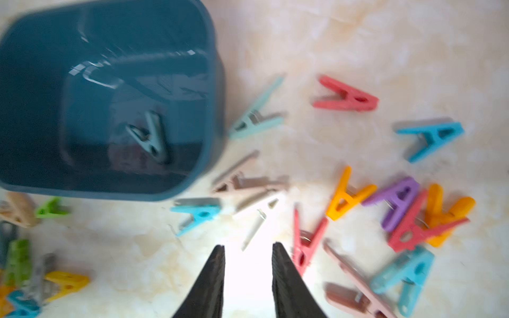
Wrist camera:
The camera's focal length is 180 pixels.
Input: my fingertips and the red clothespin at 358,101: how far apart?
Output: 165 millimetres
Input: How much lateral travel brings the tool tip in line with the blue clothespin at 409,269?
Output: right by 138 millimetres
Input: Determine the displacement, expressed in the gripper frame, that brings the fingertips to the blue pin at 250,124.
Output: left by 1 millimetre, then up by 32 millimetres, then forward by 116 millimetres
Input: To aim at the blue clothespin at 409,269, must I shift up or down in what my camera sees?
Output: down
Input: How much reach is still needed along the approach axis to get level with the blue clothespin at 409,269?
Output: 35 millimetres
